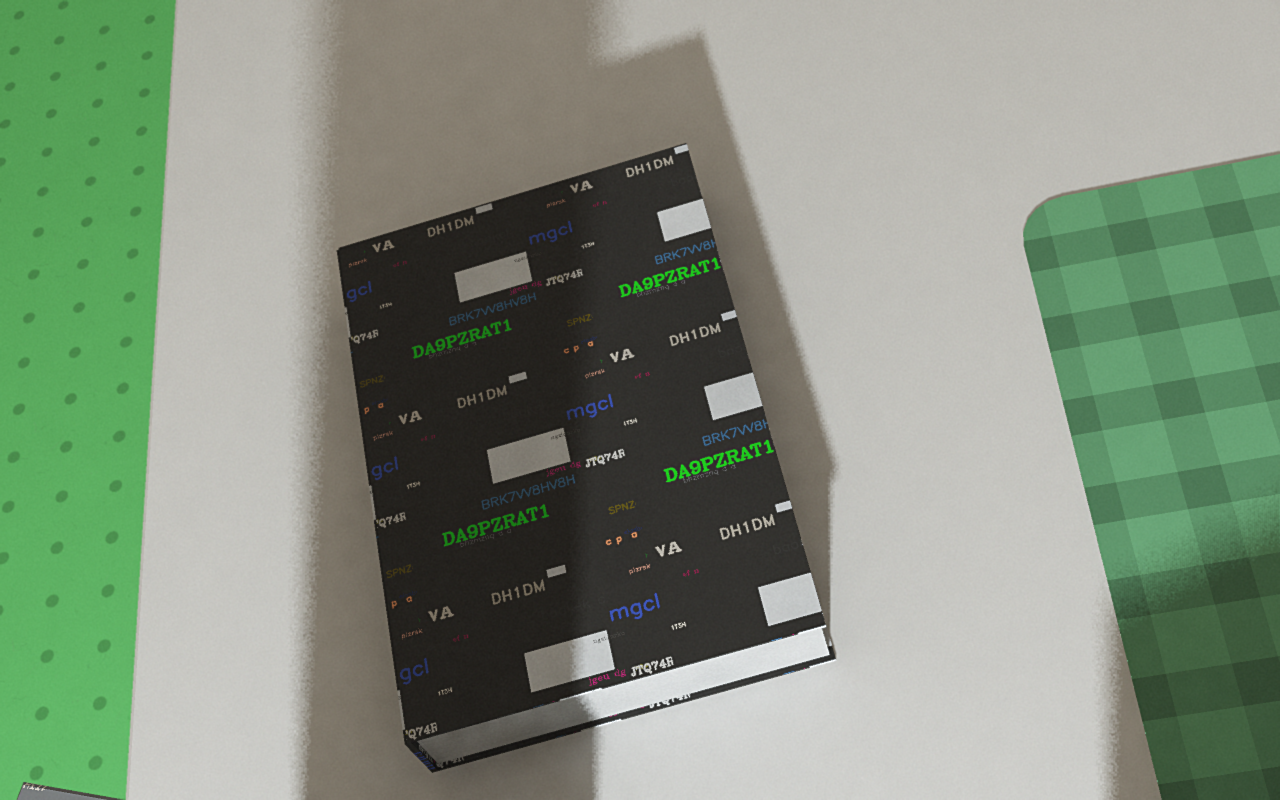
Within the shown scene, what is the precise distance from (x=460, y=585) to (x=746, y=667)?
3.56 inches

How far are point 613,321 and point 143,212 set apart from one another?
48.80 inches

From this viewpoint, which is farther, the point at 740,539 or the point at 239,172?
the point at 239,172

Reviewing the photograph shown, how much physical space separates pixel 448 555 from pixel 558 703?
60mm

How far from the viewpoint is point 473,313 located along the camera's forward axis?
0.58m

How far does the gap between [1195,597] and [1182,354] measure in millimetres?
83

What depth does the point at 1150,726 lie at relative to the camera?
49.1cm

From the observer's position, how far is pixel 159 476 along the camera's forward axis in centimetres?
60.7

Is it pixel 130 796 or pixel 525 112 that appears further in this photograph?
pixel 525 112

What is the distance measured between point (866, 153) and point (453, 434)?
180 millimetres

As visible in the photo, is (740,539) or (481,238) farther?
(481,238)

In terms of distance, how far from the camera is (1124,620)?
1.665 ft

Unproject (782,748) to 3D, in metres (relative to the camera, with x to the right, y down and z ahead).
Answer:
(0.042, 0.103, 0.511)

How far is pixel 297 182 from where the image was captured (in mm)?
662

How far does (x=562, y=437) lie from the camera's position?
54.8 centimetres

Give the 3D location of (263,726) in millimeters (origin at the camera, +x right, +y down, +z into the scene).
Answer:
(-119, 103, 549)

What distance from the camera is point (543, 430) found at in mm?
551

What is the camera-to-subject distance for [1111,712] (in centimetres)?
49.6

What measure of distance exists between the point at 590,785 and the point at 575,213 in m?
0.19

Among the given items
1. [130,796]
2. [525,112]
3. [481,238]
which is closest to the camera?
[130,796]

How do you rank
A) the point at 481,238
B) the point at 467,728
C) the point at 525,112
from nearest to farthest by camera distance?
the point at 467,728, the point at 481,238, the point at 525,112

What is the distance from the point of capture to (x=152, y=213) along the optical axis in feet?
5.56

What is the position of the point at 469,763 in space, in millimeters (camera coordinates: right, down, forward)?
(-52, 111, 529)
